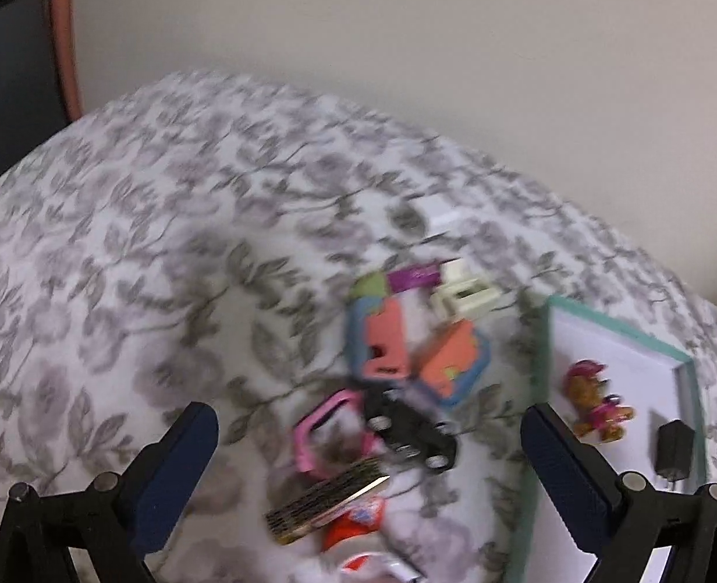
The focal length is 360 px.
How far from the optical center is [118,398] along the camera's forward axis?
0.21 m

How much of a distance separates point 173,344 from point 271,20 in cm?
60.0

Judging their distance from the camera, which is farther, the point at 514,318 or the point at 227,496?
the point at 514,318

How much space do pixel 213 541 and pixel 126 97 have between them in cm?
73.9

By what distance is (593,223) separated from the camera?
437 millimetres

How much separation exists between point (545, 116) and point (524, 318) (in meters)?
0.32

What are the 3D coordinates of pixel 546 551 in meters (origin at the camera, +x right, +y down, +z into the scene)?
(0.137, 0.189, 0.182)

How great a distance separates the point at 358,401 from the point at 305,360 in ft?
0.17

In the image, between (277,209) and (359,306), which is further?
(277,209)

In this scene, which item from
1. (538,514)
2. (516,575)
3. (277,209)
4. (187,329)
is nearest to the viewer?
(516,575)

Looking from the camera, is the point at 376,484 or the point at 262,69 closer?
the point at 376,484

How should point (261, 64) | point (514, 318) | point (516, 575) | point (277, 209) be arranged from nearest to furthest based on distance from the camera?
point (516, 575) → point (514, 318) → point (277, 209) → point (261, 64)

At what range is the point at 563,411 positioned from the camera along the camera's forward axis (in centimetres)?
25.5

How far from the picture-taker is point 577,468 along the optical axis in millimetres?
68

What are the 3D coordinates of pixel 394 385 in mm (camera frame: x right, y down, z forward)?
(25, 65, 242)

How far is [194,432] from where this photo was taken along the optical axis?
3.52 inches

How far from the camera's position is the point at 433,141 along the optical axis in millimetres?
490

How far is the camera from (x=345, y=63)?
1.676 ft

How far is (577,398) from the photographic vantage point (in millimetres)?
239

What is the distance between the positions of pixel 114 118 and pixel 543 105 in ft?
2.27

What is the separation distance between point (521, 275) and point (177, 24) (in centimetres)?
89.1

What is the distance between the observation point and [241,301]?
282mm

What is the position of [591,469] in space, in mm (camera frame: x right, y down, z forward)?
(56, 43, 65)
